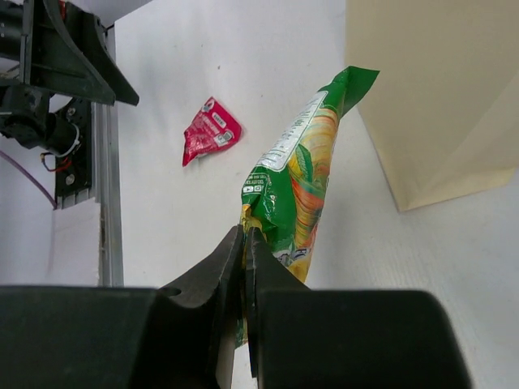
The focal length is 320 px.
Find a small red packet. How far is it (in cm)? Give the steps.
Pixel: (211, 130)
Edge pixels: (182, 161), (230, 113)
Span in the image = √((230 - 182)² + (161 - 113)²) = 68 px
Physical span ≈ 10.1 cm
Depth = focal length × physical span / span in the image = 320 × 10.1 / 68 = 47.5 cm
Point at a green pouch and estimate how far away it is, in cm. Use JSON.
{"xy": [302, 183], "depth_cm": 15.4}
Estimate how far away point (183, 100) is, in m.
0.528
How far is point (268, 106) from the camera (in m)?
0.464
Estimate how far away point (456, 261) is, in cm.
32.2
